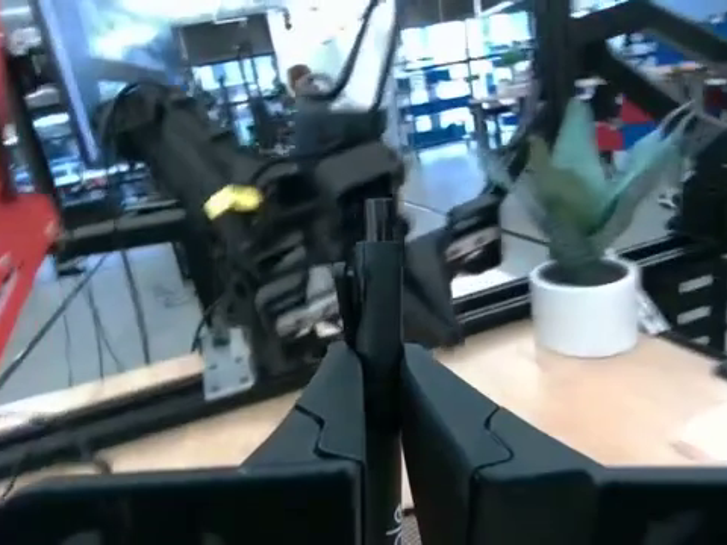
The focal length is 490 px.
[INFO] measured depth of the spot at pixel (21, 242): 12 inches
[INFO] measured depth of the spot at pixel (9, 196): 11 inches
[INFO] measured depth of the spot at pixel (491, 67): 164 inches
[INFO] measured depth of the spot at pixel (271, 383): 20 inches
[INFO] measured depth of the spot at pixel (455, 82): 164 inches
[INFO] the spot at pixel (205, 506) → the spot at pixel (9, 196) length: 13 inches
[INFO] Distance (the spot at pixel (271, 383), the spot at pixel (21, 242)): 11 inches
